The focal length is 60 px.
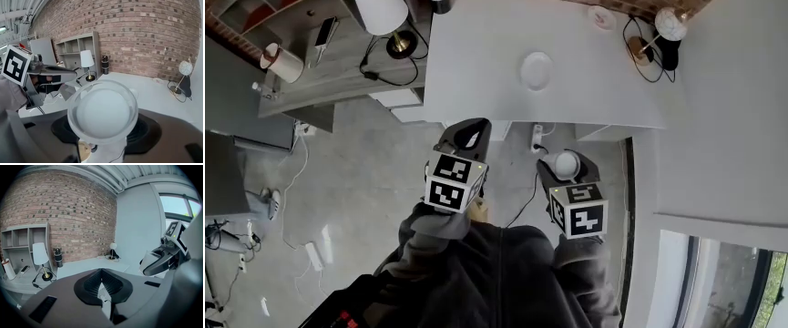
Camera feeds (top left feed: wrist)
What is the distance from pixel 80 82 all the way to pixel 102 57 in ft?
1.521

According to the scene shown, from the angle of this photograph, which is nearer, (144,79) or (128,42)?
(128,42)

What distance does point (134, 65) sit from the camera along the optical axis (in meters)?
0.767

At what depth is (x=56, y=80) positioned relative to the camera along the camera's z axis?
5.99 inches

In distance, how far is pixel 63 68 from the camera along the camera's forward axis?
191 mm

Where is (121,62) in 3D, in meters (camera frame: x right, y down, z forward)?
(0.279, -0.251, 0.827)

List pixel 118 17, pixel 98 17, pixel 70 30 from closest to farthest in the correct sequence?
pixel 118 17 → pixel 98 17 → pixel 70 30

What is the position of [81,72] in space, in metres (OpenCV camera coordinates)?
(-0.350, -0.153, 1.066)

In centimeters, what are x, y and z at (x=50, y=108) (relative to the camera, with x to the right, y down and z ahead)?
(-120.1, 65.5, 126.3)

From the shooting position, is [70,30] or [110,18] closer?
[110,18]

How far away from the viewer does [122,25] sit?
56.0cm

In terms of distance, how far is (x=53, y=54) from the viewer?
1.299m

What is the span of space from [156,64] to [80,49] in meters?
1.044

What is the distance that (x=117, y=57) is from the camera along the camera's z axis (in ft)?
2.658

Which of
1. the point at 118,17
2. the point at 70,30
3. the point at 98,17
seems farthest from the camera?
the point at 70,30

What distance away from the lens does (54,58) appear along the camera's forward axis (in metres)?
1.337

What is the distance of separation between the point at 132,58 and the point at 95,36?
1.791 feet

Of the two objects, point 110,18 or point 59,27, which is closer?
point 110,18

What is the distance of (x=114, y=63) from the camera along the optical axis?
88.2 cm

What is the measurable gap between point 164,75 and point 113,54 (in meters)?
0.761

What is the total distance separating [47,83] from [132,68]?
88.3cm

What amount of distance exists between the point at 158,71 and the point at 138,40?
485 mm

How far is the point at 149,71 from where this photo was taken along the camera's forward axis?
714mm
